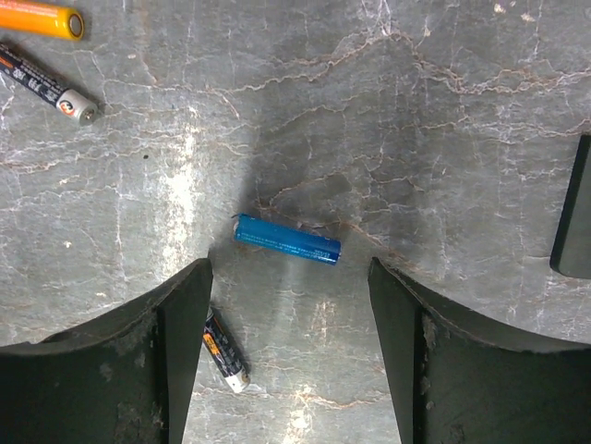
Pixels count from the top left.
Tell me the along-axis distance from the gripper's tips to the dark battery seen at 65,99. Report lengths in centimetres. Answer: about 3.7 centimetres
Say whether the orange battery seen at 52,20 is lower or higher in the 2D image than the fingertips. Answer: higher
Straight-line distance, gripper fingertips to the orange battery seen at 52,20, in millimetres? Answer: about 122 millimetres
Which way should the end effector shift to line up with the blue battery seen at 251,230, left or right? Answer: left
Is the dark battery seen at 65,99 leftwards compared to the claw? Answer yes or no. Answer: yes
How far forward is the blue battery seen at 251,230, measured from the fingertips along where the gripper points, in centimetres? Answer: about 0.7 centimetres
